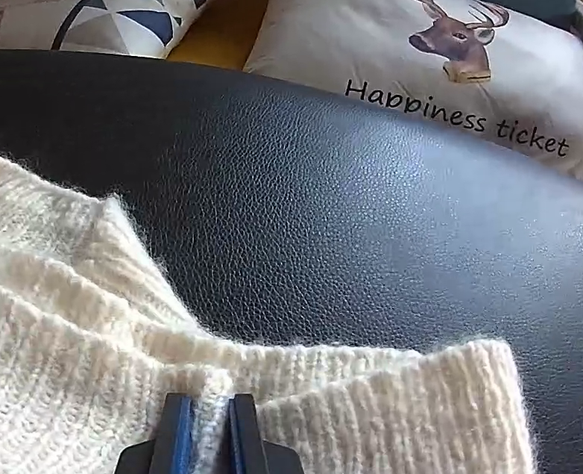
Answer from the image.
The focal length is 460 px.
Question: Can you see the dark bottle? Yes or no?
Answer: no

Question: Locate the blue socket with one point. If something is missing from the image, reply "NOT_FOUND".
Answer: NOT_FOUND

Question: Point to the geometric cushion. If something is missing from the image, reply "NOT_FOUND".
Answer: x=71, y=10

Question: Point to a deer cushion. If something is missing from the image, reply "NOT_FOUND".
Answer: x=444, y=60

